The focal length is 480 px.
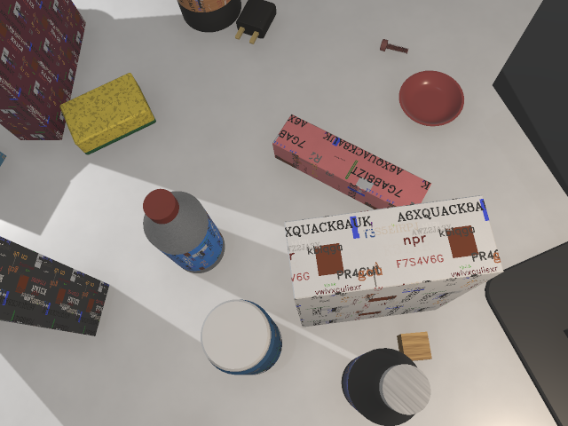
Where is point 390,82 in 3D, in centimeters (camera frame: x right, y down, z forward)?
(14.2, -17.4, 63.9)

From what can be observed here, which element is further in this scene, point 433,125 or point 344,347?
point 433,125

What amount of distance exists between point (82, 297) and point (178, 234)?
0.147 meters

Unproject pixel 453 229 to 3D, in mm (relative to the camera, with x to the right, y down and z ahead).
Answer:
(125, 12, 354)

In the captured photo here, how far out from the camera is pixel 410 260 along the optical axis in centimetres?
34.9

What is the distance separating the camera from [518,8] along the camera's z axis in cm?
66.4

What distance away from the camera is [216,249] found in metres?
0.543

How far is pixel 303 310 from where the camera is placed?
407 mm

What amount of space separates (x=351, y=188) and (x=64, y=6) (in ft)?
1.502

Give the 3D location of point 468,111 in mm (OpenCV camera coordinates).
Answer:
(238, -131, 618)

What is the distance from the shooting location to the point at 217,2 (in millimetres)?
637

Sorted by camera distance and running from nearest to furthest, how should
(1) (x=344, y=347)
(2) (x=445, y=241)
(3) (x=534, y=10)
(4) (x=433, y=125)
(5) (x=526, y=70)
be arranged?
(2) (x=445, y=241) → (5) (x=526, y=70) → (1) (x=344, y=347) → (4) (x=433, y=125) → (3) (x=534, y=10)

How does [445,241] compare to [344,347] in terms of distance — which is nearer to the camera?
[445,241]

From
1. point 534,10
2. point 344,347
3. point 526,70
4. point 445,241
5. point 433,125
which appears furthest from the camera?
point 534,10

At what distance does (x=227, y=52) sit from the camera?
26.45 inches

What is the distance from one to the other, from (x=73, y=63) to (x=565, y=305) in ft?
2.279

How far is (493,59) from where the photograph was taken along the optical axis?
640 millimetres

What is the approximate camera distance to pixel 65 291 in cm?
47.9

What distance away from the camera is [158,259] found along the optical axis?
0.581 metres

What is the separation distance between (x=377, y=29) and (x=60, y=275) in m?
0.513

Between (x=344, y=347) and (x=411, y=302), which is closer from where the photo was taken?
(x=411, y=302)

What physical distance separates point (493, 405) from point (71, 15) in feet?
2.363

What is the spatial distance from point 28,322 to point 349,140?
41.1 centimetres
